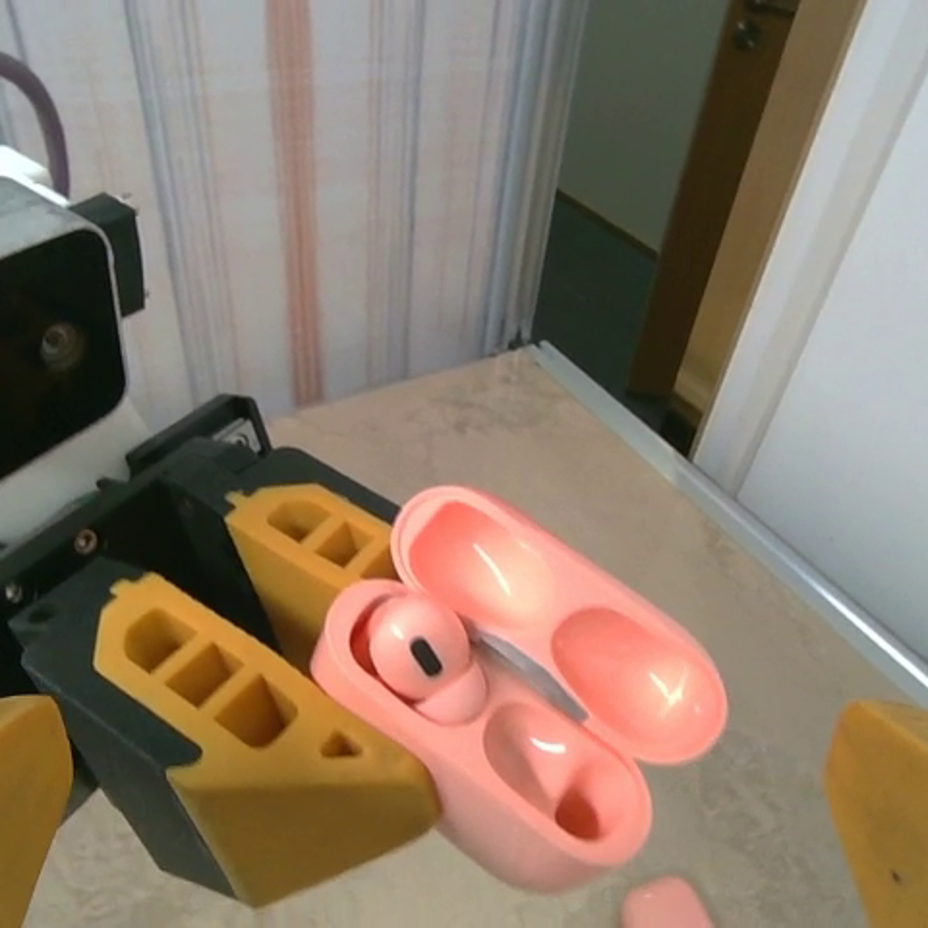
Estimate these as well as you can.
Tell me which way, left or right, the TCP should go for the salmon-pink charging case at x=546, y=797. right
how far ahead along the gripper direction is the earbud at x=420, y=656
In inches, please. Roughly is fine. 1
How far is the salmon-pink charging case at x=546, y=797 from the tool's pointing line, up or down, in the wrist camera image? In inches, please. Roughly is fine. Positive means up. -1
Tell me the distance from the camera to the salmon-pink charging case at x=546, y=797. In inches, please. Roughly is fine. 5
